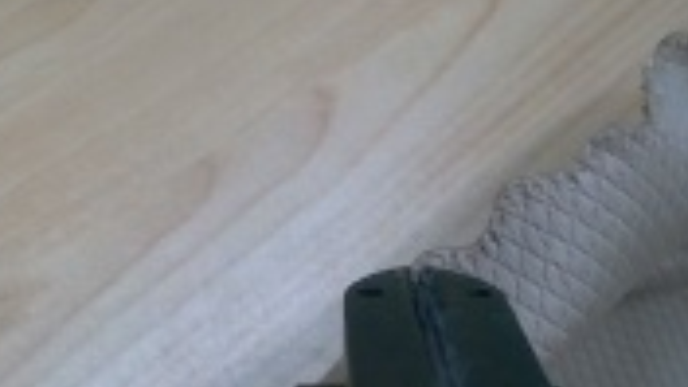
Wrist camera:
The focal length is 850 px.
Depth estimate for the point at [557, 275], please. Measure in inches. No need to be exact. Looks like 5 inches.
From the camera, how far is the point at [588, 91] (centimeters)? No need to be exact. 21 centimeters or so.
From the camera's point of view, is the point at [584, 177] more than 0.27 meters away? nope
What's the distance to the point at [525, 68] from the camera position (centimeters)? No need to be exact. Around 21 centimeters.
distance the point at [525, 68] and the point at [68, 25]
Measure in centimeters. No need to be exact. Looks like 11 centimeters.
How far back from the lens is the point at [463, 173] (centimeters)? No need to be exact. Close to 19 centimeters.
